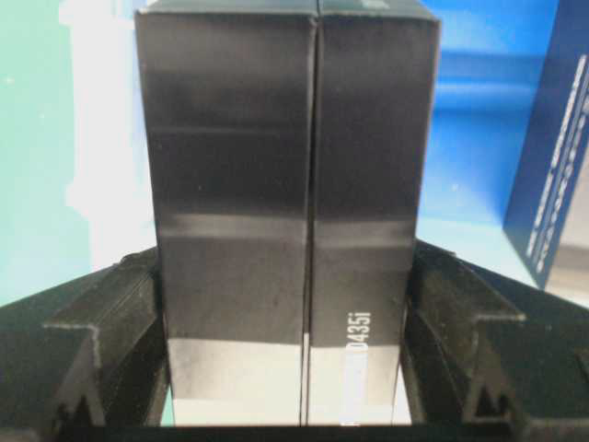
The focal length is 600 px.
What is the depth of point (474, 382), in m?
0.10
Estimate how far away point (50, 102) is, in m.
0.41
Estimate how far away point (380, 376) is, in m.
0.13
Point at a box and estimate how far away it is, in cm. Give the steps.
Pixel: (285, 183)
Endpoints: (155, 212), (416, 212)
Size in the image = 416 − 155 = 261 px
True size ≈ 4.9 cm
Depth = focal length × true size / size in the image = 600 × 4.9 / 261 = 11.3 cm
